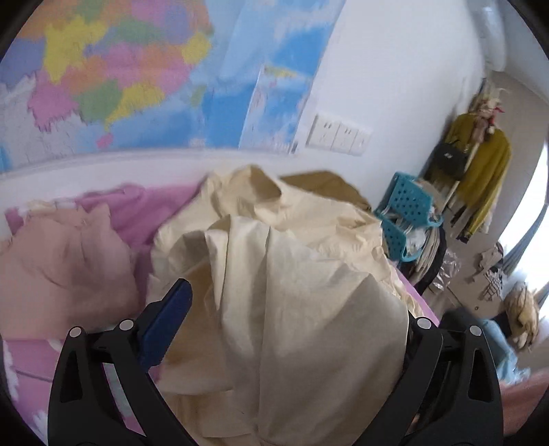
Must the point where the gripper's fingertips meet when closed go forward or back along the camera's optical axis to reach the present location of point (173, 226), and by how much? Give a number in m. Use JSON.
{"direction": "forward", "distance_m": 0.204}

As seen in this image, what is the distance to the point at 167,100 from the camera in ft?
0.92

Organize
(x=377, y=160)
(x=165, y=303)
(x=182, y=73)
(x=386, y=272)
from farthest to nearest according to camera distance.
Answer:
(x=377, y=160), (x=386, y=272), (x=182, y=73), (x=165, y=303)

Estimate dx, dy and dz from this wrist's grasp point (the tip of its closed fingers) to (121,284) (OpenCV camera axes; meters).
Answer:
(-0.217, 0.055, 0.103)

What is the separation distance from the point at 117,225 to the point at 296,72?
451 millimetres

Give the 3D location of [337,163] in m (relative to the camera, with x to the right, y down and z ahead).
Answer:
(0.182, -0.165, 0.568)

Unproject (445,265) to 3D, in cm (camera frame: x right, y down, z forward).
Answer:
(140.3, 35.6, 127.6)

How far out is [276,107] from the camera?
1.232ft

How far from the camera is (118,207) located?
32.7 centimetres

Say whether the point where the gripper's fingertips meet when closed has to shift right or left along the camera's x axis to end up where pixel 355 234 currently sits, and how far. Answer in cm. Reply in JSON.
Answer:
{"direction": "right", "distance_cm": 17.5}

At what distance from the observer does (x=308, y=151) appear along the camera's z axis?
49.0 centimetres

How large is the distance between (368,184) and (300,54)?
1.788 feet

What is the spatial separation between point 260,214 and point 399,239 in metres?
0.76

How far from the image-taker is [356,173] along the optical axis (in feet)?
2.12

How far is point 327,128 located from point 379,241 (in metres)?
0.30

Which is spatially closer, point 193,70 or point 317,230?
point 193,70

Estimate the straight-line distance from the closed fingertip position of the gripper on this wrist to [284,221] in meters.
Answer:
0.27

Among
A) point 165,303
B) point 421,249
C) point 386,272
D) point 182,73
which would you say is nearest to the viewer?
point 165,303

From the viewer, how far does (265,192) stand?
405 mm

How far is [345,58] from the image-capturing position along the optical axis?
0.35 m

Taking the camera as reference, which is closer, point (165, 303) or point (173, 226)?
point (165, 303)

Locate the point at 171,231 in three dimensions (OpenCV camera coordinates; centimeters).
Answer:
(-17.0, 1.6, 32.2)

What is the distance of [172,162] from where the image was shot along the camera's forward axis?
0.36 m

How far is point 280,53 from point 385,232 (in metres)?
0.87

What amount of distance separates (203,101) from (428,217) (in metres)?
0.86

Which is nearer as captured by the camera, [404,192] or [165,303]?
[165,303]

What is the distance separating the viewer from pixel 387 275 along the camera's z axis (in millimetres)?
372
